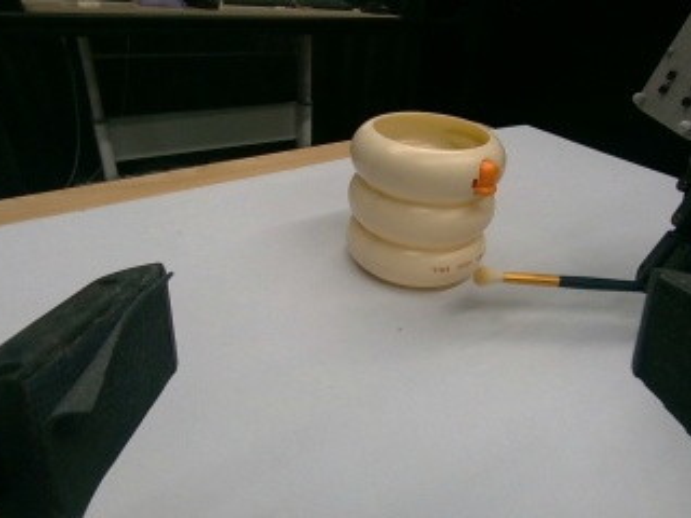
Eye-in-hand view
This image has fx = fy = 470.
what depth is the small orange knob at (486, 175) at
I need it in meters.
0.278
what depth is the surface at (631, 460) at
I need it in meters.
0.220
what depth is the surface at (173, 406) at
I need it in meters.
0.233
